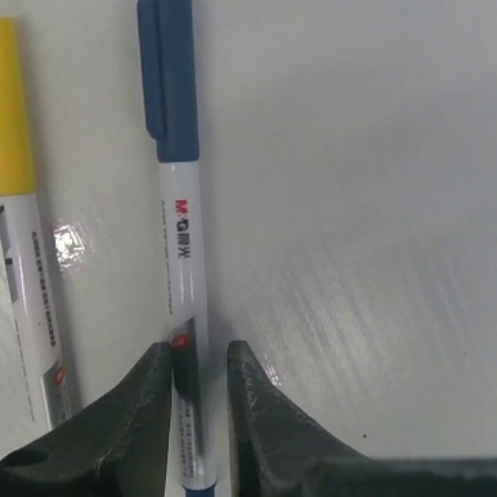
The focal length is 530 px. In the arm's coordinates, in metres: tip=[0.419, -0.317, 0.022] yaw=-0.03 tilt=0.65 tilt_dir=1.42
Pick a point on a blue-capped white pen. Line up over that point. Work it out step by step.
Blue-capped white pen: pixel (164, 12)
Spot straight below the gripper: (200, 352)
Gap right in the picture: about -0.009 m
Gap up in the picture: about 0.087 m
Picture right, in the arm's axes = (cos(yaw), sin(yaw)) = (cos(-0.03), sin(-0.03)) = (1.000, -0.030)
Picture up, in the arm's axes = (-sin(yaw), cos(yaw)) = (0.030, 1.000)
Move = gap right * picture right + gap up * picture up = -0.009 * (1.000, -0.030) + 0.087 * (0.030, 1.000) = (-0.006, 0.087) m
Goal = tip + move = (0.419, -0.317) + (-0.006, 0.087) = (0.413, -0.230) m
Distance to move = sqrt((-0.006)^2 + 0.087^2) = 0.087 m
Lined up already (within 0.02 m)? 0.087 >= 0.02, so no
